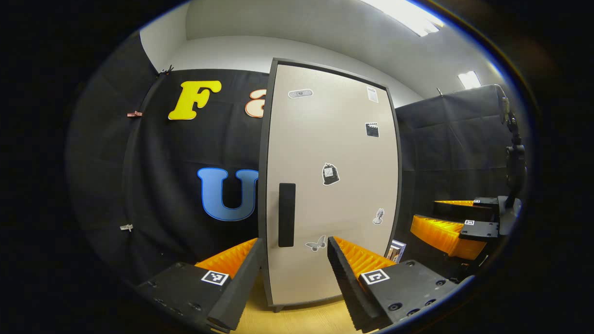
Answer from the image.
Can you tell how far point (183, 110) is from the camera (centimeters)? 66.7
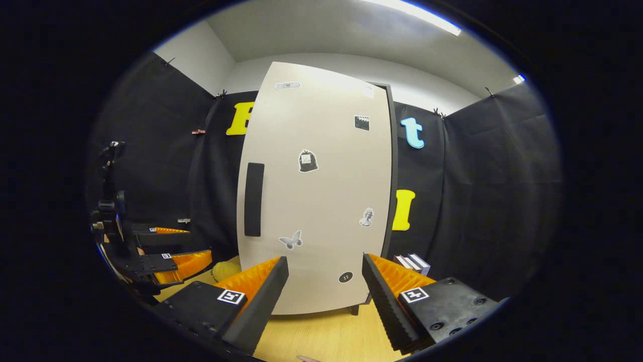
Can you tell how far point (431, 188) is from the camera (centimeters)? 74.0
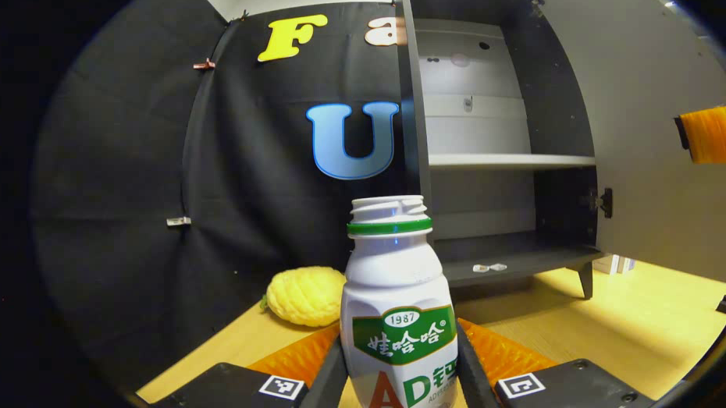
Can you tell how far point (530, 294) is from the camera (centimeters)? 43.4
